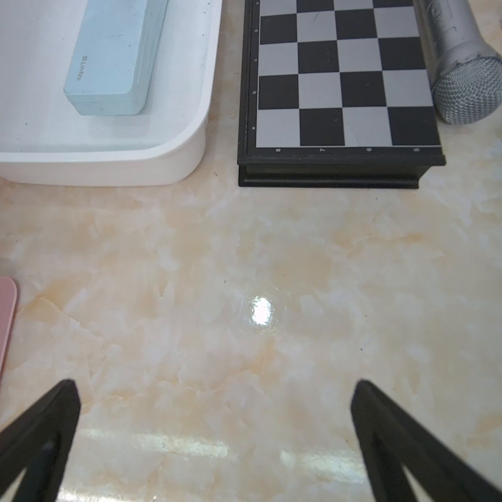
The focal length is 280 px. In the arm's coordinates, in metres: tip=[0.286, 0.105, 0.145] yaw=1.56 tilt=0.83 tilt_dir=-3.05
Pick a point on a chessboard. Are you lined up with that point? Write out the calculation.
Chessboard: pixel (338, 122)
Spot straight below the gripper: (236, 375)
Offset right in the picture ≈ 0.090 m
Offset up in the picture ≈ 0.185 m
Picture right, in the arm's axes = (cos(yaw), sin(yaw)) = (cos(1.56), sin(1.56)) = (0.011, 1.000)
Picture up, in the arm's axes = (-sin(yaw), cos(yaw)) = (-1.000, 0.011)
Move = offset right × picture right + offset up × picture up = 0.090 × (0.011, 1.000) + 0.185 × (-1.000, 0.011) = (-0.184, 0.092) m
Goal = tip + move = (0.286, 0.105) + (-0.184, 0.092) = (0.102, 0.197) m
Length of the move = √((-0.184)² + 0.092²) = 0.206 m
Lined up (within 0.02 m)? 0.206 ≥ 0.02, so no
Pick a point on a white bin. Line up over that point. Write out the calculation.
White bin: pixel (3, 119)
Spot straight below the gripper: (236, 375)
Offset right in the picture ≈ -0.250 m
Offset up in the picture ≈ 0.236 m
Picture right, in the arm's axes = (cos(yaw), sin(yaw)) = (cos(1.56), sin(1.56)) = (0.011, 1.000)
Picture up, in the arm's axes = (-sin(yaw), cos(yaw)) = (-1.000, 0.011)
Move = offset right × picture right + offset up × picture up = -0.250 × (0.011, 1.000) + 0.236 × (-1.000, 0.011) = (-0.239, -0.247) m
Goal = tip + move = (0.286, 0.105) + (-0.239, -0.247) = (0.047, -0.142) m
Length of the move = √((-0.239)² + (-0.247)²) = 0.344 m
Lined up before moving (within 0.02 m)? 0.344 ≥ 0.02, so no
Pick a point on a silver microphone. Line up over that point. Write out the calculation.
Silver microphone: pixel (466, 67)
Spot straight below the gripper: (236, 375)
Offset right in the picture ≈ 0.195 m
Offset up in the picture ≈ 0.222 m
Picture right, in the arm's axes = (cos(yaw), sin(yaw)) = (cos(1.56), sin(1.56)) = (0.011, 1.000)
Picture up, in the arm's axes = (-sin(yaw), cos(yaw)) = (-1.000, 0.011)
Move = offset right × picture right + offset up × picture up = 0.195 × (0.011, 1.000) + 0.222 × (-1.000, 0.011) = (-0.220, 0.197) m
Goal = tip + move = (0.286, 0.105) + (-0.220, 0.197) = (0.066, 0.302) m
Length of the move = √((-0.220)² + 0.197²) = 0.295 m
Lined up before moving (within 0.02 m)? 0.295 ≥ 0.02, so no
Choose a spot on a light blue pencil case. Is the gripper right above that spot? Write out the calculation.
Light blue pencil case: pixel (106, 86)
Spot straight below the gripper: (236, 375)
Offset right in the picture ≈ -0.108 m
Offset up in the picture ≈ 0.221 m
Picture right, in the arm's axes = (cos(yaw), sin(yaw)) = (cos(1.56), sin(1.56)) = (0.011, 1.000)
Picture up, in the arm's axes = (-sin(yaw), cos(yaw)) = (-1.000, 0.011)
Move = offset right × picture right + offset up × picture up = -0.108 × (0.011, 1.000) + 0.221 × (-1.000, 0.011) = (-0.222, -0.106) m
Goal = tip + move = (0.286, 0.105) + (-0.222, -0.106) = (0.064, -0.001) m
Length of the move = √((-0.222)² + (-0.106)²) = 0.246 m
Lined up (within 0.02 m)? 0.246 ≥ 0.02, so no
